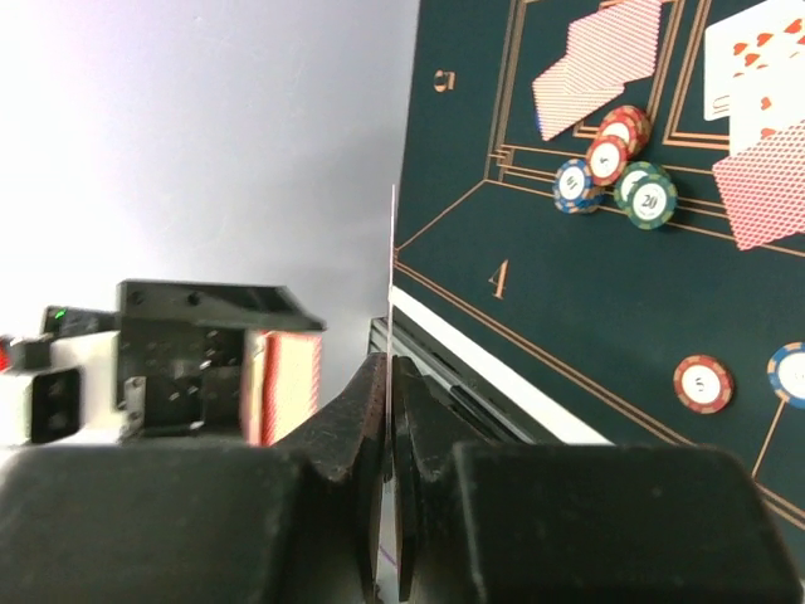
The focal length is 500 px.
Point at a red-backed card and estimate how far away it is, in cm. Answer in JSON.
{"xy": [761, 181], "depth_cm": 31.0}
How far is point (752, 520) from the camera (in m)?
0.031
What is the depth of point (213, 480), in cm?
3.3
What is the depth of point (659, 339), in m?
0.381
